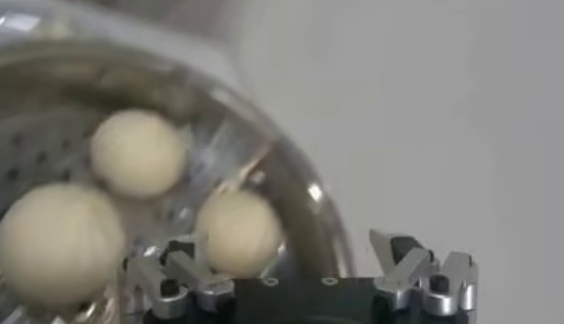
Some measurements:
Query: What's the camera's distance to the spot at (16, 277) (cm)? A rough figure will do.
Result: The spot at (16, 277) sits about 23 cm away.
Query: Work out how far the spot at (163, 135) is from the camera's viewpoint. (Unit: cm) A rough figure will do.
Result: Estimated at 33 cm.
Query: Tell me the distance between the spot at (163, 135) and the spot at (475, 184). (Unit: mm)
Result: Around 355 mm.
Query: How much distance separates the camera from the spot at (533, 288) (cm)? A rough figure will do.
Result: Approximately 42 cm.
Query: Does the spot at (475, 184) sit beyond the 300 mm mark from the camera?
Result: Yes.
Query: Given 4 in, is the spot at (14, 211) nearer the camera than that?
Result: No.
